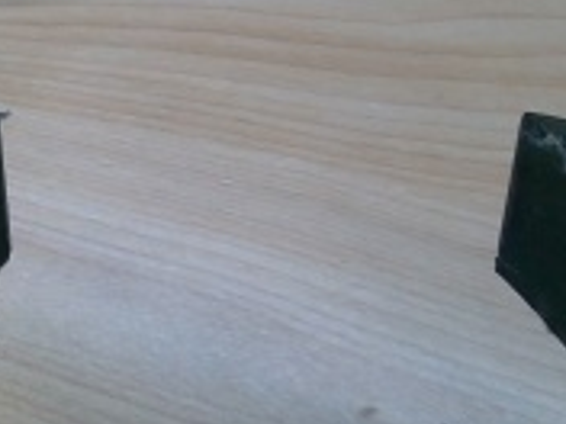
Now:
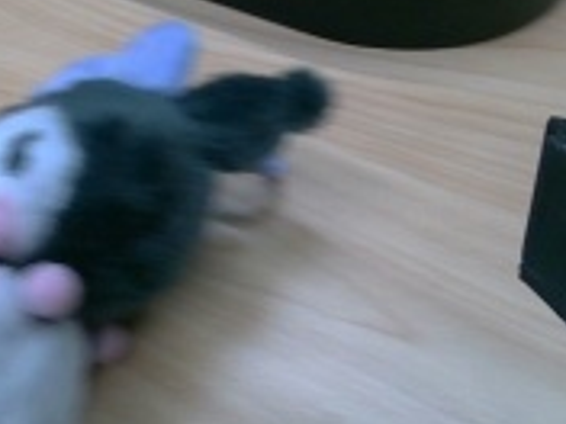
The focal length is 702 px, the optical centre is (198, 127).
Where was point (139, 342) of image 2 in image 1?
out of view
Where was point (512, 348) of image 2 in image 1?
[72, 263]
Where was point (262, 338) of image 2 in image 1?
out of view
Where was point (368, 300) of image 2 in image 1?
out of view
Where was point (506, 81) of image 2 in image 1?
out of view
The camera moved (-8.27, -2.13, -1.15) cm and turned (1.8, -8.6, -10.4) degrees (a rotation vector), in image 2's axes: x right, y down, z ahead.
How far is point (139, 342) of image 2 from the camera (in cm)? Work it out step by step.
Same point in image 1: out of view, so can't triangulate
Estimated depth ~ 16.8 cm
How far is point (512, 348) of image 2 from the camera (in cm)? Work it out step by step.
Same point in image 1: (72, 263)
Lens distortion: small
Without the rotation = (72, 263) rotated by (-1.8, 8.6, 10.4) degrees = (154, 268)
Shift in x = 154 - 512 = -358 px
Pixels from centre = 154 - 198 = -44 px
Depth = (focal length * move right - pixels from centre * move ahead) / shift = (702 * (-8.27) - (-44) * (-1.15)) / (-358) = (-5805.54 - 50.6) / (-358) = -5856.14 / (-358) = 16.4 cm
